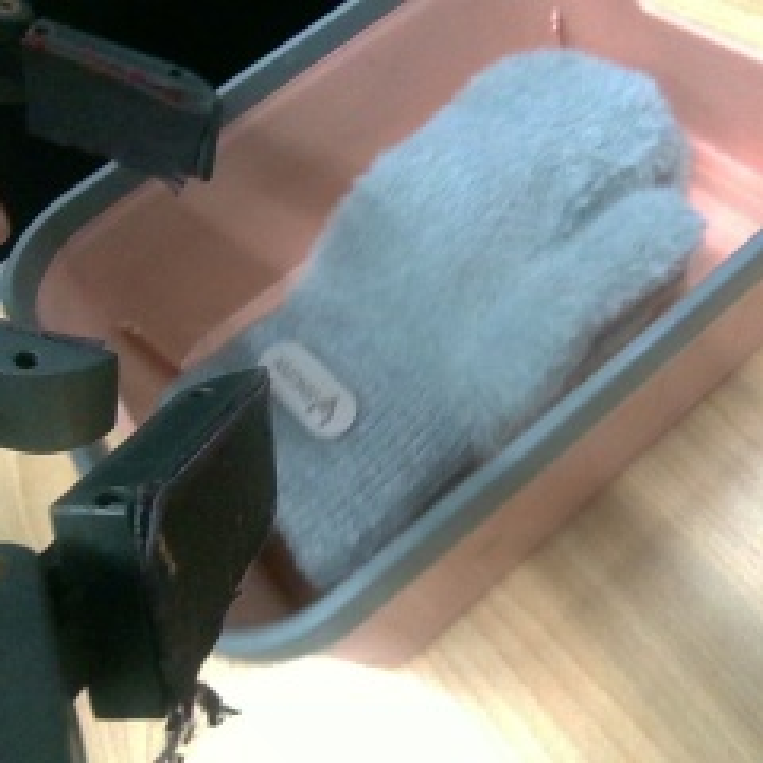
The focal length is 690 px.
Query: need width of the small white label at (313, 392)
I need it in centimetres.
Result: 1.6 centimetres.
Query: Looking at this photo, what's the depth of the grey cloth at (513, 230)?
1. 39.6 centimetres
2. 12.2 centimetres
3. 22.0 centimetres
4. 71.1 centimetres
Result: 3. 22.0 centimetres
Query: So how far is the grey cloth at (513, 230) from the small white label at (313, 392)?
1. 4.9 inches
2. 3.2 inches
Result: 2. 3.2 inches
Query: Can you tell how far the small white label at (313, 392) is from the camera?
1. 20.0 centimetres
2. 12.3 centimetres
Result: 1. 20.0 centimetres
